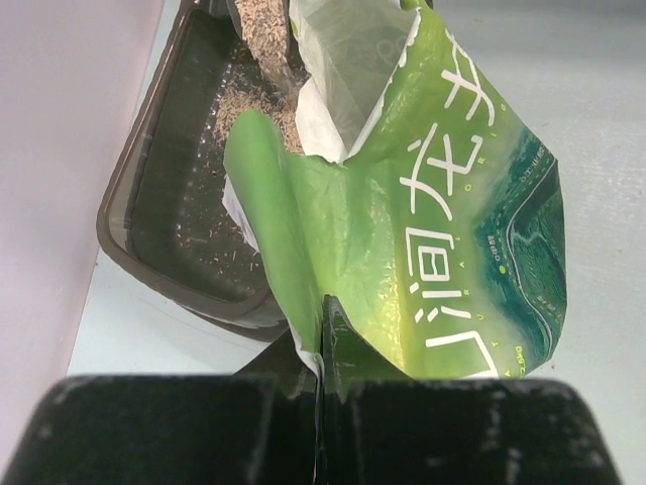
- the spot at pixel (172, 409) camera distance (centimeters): 3.3
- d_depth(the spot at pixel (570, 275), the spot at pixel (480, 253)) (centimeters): 10.4
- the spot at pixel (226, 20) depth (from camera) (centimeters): 40.6
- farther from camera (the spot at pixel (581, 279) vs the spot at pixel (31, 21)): spot at pixel (31, 21)
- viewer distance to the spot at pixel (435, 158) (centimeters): 18.6
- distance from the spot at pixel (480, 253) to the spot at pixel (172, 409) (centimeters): 20.0
